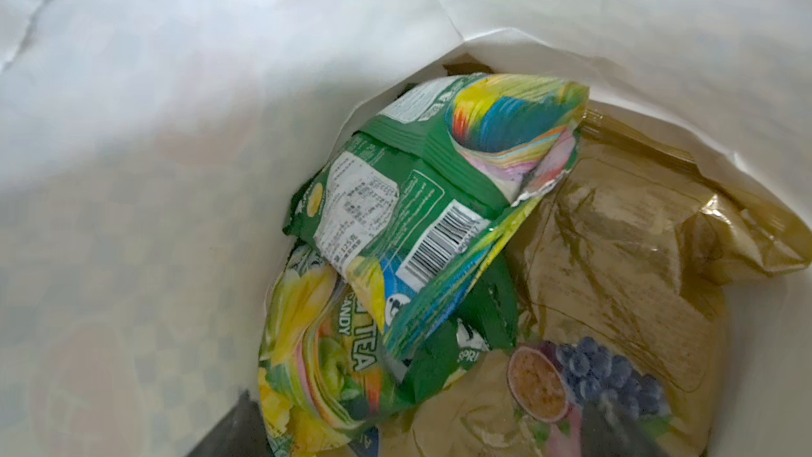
Query: Direction check: does moving the green packet at (332, 389) to the gold-brown foil bag at (632, 245) mean going left or right in the image? Return JSON.
Result: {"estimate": "right"}
Query: Would the fingertips undershoot the green packet at (332, 389) if the gripper advanced 0.03 m? Return JSON.
Result: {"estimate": true}
Query: Hey, in this wrist-cam shot, is the gold-brown foil bag at (632, 245) down or up from the green packet at (332, 389)? Return JSON.
Result: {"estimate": "up"}
